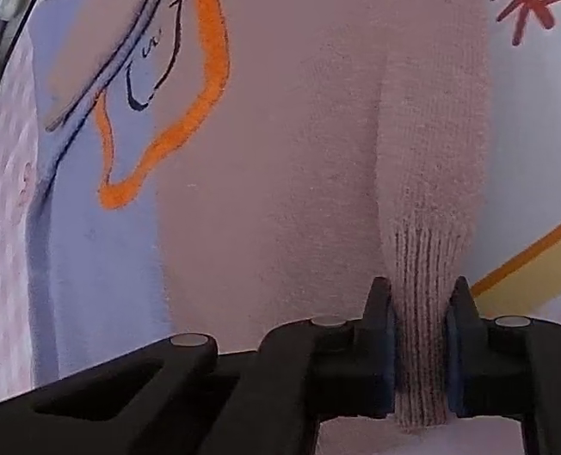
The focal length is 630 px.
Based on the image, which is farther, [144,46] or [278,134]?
[144,46]

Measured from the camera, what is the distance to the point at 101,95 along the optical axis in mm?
393

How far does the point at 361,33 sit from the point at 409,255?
0.244 ft

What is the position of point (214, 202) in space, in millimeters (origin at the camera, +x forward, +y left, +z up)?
(246, 25, 9)

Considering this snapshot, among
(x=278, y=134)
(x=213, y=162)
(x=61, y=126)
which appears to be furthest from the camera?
(x=61, y=126)

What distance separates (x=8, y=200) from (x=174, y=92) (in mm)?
379

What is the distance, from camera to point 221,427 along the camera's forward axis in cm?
7.2

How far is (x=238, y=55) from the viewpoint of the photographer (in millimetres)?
263

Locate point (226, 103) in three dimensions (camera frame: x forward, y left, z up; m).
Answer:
(0.263, 0.023, 0.050)

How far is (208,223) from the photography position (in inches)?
9.76

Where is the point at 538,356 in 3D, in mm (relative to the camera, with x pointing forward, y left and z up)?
(84, -35, -19)

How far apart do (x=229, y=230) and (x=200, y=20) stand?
124mm

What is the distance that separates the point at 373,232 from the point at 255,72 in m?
0.108

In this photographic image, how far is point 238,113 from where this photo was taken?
25.1cm

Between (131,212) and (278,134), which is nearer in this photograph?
(278,134)

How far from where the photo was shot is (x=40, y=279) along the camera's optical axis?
1.441 ft

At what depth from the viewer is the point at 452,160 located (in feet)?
0.504

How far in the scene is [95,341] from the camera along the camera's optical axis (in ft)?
1.160

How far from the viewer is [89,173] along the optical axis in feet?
1.274

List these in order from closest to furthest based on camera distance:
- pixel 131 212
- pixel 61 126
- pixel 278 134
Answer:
pixel 278 134, pixel 131 212, pixel 61 126

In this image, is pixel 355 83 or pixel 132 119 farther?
pixel 132 119

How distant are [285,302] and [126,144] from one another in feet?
0.611

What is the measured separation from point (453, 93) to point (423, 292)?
52 mm
